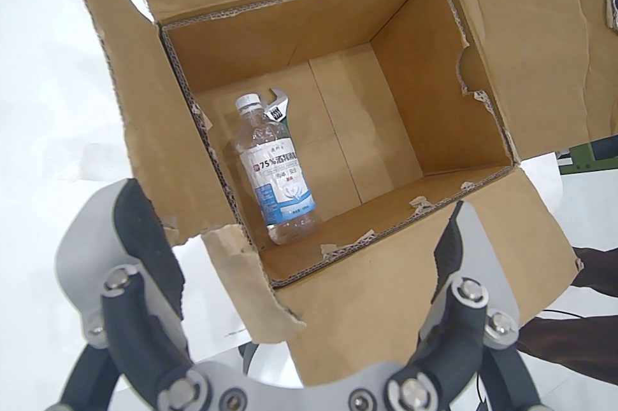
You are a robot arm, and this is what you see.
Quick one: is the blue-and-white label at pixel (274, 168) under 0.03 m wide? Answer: no
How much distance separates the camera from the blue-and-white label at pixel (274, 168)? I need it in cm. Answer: 34.7 cm or so.
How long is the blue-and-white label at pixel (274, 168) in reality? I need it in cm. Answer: Looks like 9.1 cm.
